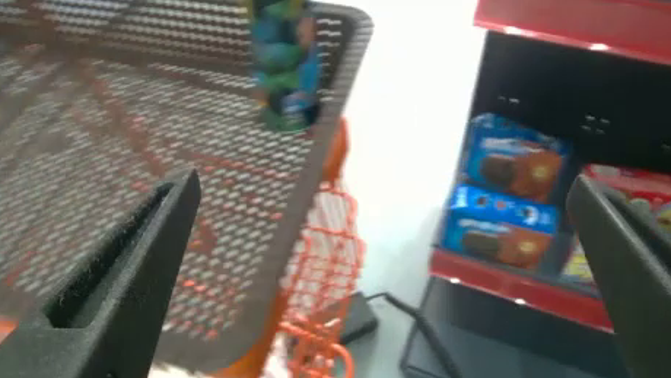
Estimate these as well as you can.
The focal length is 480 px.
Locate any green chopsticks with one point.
not in the image

